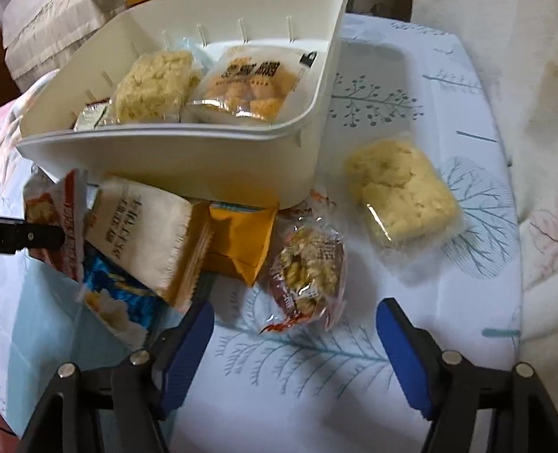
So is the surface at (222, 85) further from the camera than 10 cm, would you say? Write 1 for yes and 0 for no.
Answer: 1
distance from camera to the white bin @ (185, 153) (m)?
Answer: 0.14 m
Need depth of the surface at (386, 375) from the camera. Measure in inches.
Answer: 6 in
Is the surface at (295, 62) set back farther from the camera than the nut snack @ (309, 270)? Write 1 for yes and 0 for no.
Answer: 1
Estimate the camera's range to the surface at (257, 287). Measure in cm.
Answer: 17 cm
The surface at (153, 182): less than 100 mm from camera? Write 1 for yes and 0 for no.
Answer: 0
